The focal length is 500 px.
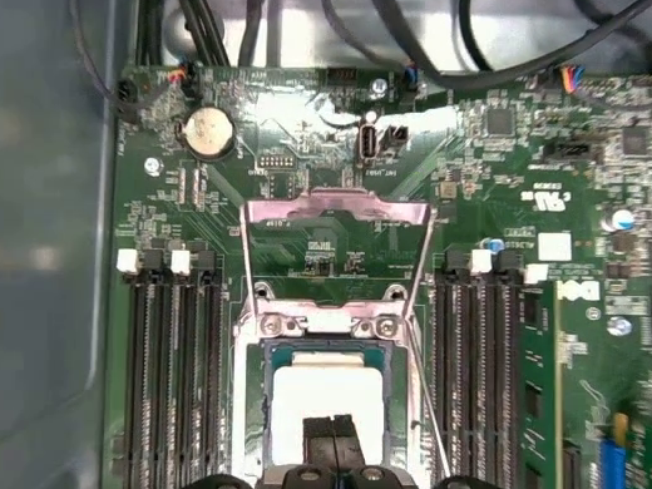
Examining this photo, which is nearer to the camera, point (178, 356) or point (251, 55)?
point (178, 356)

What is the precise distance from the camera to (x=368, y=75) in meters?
0.213

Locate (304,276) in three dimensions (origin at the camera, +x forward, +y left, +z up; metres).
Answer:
(0.206, 0.009, -0.013)

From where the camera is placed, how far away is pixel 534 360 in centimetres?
18.9

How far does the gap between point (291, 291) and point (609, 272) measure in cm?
13.2

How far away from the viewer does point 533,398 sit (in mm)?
189

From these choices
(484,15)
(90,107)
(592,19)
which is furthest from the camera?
(484,15)

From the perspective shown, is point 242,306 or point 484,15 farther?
point 484,15

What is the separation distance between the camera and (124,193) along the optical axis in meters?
0.204

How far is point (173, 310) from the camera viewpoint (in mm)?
200

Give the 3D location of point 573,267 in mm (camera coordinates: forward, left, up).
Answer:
(212, -103, -10)

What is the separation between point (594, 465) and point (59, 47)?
257 millimetres

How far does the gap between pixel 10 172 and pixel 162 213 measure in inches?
2.87

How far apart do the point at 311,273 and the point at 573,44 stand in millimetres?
142

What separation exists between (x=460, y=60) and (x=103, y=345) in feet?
0.652

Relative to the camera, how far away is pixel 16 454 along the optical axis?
14.2cm

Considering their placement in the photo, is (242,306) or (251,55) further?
(251,55)

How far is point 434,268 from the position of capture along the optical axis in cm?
20.7

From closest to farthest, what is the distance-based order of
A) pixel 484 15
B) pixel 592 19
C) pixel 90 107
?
pixel 90 107 → pixel 592 19 → pixel 484 15

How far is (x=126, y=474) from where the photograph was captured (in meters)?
0.196

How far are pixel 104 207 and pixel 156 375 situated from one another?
71mm

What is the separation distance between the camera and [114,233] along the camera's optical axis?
8.00 inches

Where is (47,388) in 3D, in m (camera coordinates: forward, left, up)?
(0.158, 0.091, -0.047)
